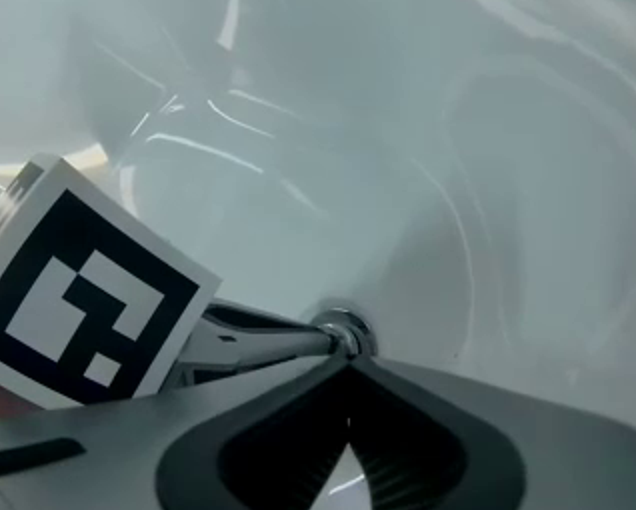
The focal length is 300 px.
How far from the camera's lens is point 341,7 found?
0.156 metres

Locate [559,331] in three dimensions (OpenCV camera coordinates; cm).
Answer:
(12.0, 4.2, 12.5)

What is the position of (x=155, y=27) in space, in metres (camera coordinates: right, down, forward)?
(-0.224, -0.291, 0.309)

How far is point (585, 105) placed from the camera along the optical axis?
90 mm

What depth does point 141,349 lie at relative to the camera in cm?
8.6

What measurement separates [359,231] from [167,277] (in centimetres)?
15.6

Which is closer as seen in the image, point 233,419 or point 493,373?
point 233,419

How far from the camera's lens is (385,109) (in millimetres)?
179

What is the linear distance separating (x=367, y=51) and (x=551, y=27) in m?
0.111

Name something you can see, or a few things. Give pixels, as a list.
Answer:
- stopper (339, 335)

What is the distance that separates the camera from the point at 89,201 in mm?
73

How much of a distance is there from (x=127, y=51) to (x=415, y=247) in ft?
1.703

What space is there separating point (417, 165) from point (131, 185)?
1.658 ft

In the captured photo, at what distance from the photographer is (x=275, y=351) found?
158mm

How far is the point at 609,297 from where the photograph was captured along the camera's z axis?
0.102 m

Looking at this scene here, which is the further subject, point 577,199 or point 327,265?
point 327,265

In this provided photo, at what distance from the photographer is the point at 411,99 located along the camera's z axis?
0.162 m

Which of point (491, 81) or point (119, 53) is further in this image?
point (119, 53)
